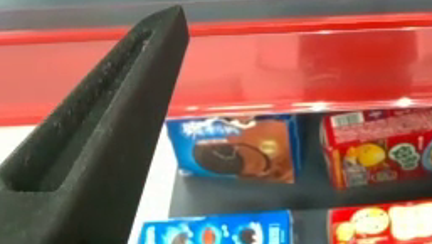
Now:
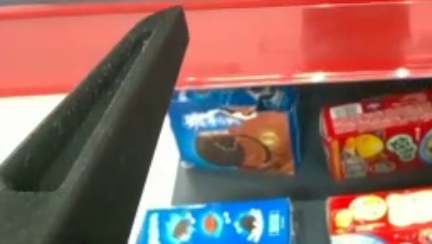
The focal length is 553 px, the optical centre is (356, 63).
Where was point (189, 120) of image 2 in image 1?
[186, 128]
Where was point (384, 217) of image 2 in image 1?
[386, 231]
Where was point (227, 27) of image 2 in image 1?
[223, 55]
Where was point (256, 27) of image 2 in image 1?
[254, 54]
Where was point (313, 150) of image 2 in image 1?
[313, 159]
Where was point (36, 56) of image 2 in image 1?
[19, 84]
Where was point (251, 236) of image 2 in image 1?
out of view
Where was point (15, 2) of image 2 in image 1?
out of view
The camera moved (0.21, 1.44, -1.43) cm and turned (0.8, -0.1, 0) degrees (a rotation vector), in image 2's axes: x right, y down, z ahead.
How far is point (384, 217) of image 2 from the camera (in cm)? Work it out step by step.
In image 1: (386, 231)
Lens distortion: small
Without the rotation = (386, 231) rotated by (-0.8, 0.1, 0) degrees = (387, 239)
Disparity in y = 239 - 217 = 22 px
Pixels from centre = 239 - 63 = 176 px
Depth = (focal length × move down - pixels from centre × move ahead) / disparity = (553 × 1.44 - 176 × (-1.43)) / 22 = (796.32 - (-251.68)) / 22 = 1048 / 22 = 47.6 cm
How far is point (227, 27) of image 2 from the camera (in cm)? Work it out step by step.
In image 1: (223, 55)
Lens distortion: small
Without the rotation = (223, 55) rotated by (-0.8, 0.1, 0) degrees = (224, 63)
Disparity in y = 63 - 27 = 36 px
Pixels from centre = 63 - 63 = 0 px
Depth = (focal length × move down - pixels from centre × move ahead) / disparity = (553 × 1.44 - 0 × (-1.43)) / 36 = (796.32 - 0) / 36 = 796.32 / 36 = 22.1 cm
